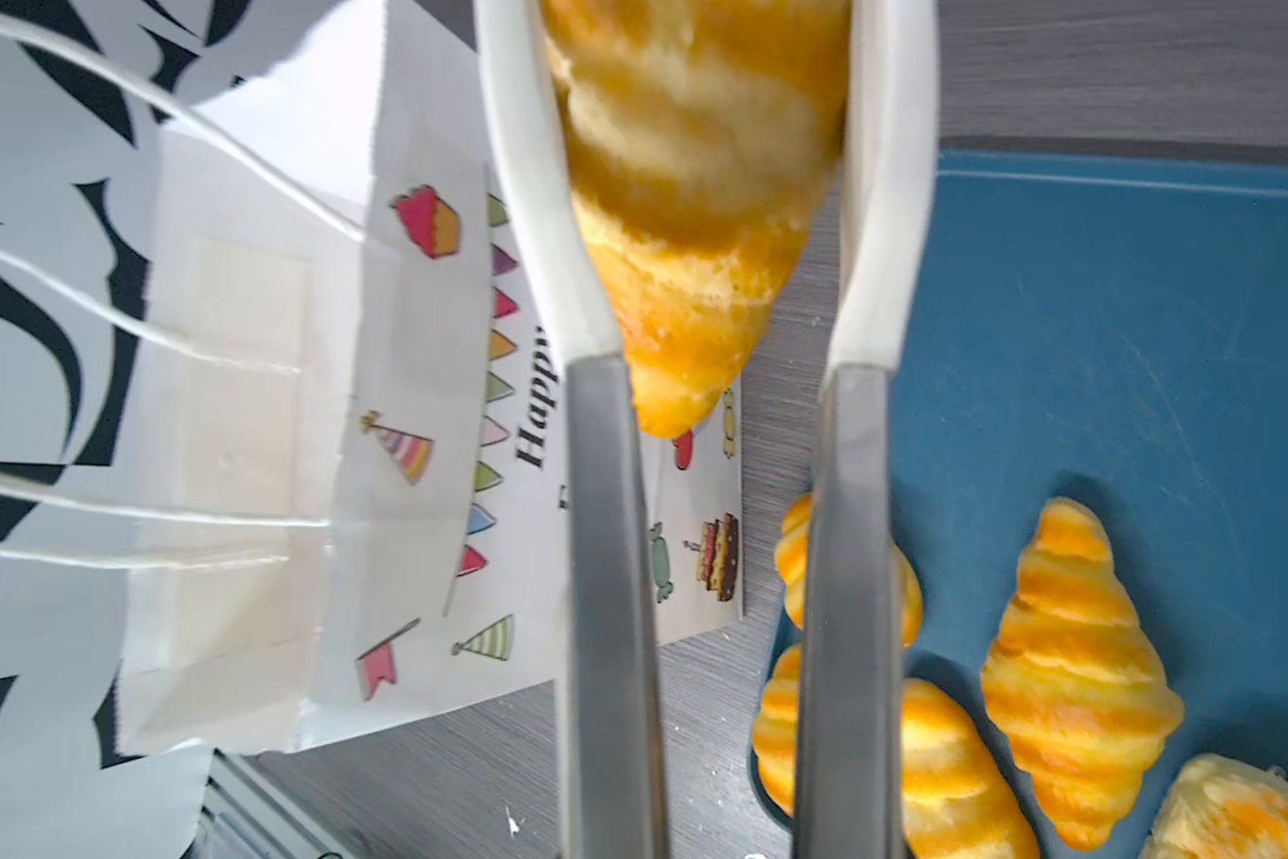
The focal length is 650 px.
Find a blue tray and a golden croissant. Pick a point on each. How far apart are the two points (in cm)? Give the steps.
Blue tray: pixel (1196, 341), depth ~ 31.8 cm
Golden croissant: pixel (1085, 705), depth ~ 28.7 cm
Difference across the image ~ 17.1 cm
Depth difference = 31.8 - 28.7 = 3.1 cm
Distance = sqrt(difference across the image**2 + depth difference**2) = sqrt(17.1**2 + 3.1**2) = 17.4 cm
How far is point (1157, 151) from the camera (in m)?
0.34
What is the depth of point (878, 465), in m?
0.07
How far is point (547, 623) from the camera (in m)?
0.25
